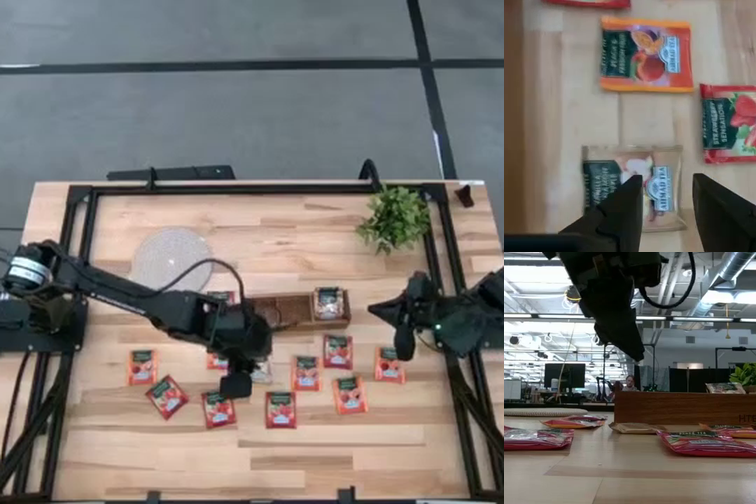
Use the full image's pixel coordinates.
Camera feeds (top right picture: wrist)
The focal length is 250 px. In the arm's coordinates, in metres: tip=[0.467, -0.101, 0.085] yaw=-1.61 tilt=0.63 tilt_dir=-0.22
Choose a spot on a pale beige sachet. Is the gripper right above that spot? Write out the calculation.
Pale beige sachet: pixel (636, 166)
Going straight down, the gripper lands at: (647, 197)
Error right in the image ~ -0.008 m
Error up in the image ~ 0.023 m
Image right, in the arm's axes = (cos(yaw), sin(yaw)) = (cos(-1.61), sin(-1.61)) = (-0.039, -0.999)
Image up, in the arm's axes = (-sin(yaw), cos(yaw)) = (0.999, -0.039)
Move = error right * image right + error up * image up = -0.008 * (-0.039, -0.999) + 0.023 * (0.999, -0.039) = (0.023, 0.007) m
New position = tip + move = (0.467, -0.101) + (0.023, 0.007) = (0.490, -0.094) m
Length of the move = sqrt(0.023**2 + 0.007**2) = 0.024 m
Lined up (within 0.02 m)? 0.024 >= 0.02, so no
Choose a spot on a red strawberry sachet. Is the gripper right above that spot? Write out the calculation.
Red strawberry sachet: pixel (744, 123)
Going straight down, the gripper lands at: (647, 197)
Error right in the image ~ 0.080 m
Error up in the image ~ 0.058 m
Image right, in the arm's axes = (cos(yaw), sin(yaw)) = (cos(-1.61), sin(-1.61)) = (-0.039, -0.999)
Image up, in the arm's axes = (-sin(yaw), cos(yaw)) = (0.999, -0.039)
Move = error right * image right + error up * image up = 0.080 * (-0.039, -0.999) + 0.058 * (0.999, -0.039) = (0.055, -0.082) m
New position = tip + move = (0.467, -0.101) + (0.055, -0.082) = (0.522, -0.183) m
Length of the move = sqrt(0.055**2 + (-0.082)**2) = 0.099 m
Lined up (within 0.02 m)? 0.099 >= 0.02, so no
